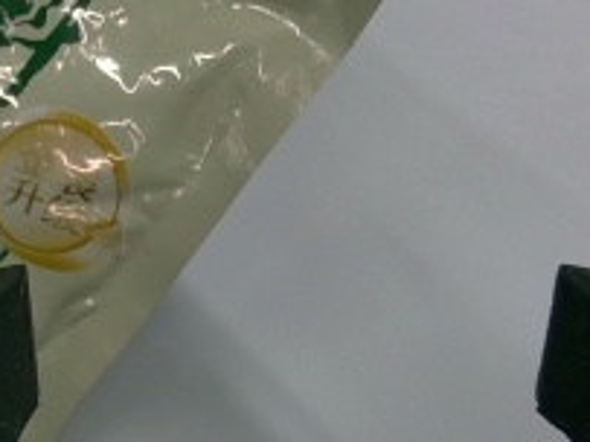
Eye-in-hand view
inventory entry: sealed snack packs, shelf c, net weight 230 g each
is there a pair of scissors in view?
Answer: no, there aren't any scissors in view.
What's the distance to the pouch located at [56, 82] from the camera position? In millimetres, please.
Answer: approximately 127 millimetres
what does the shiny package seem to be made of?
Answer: thin glossy plastic
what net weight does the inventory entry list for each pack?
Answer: the entry lists 230 g for each pack.
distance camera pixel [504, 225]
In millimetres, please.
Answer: approximately 220 millimetres
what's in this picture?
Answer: a shiny pale plastic package with green markings and a yellow ring around some brown characters lies on a plain light grey surface, with dark gripper fingers at the left and right edges.
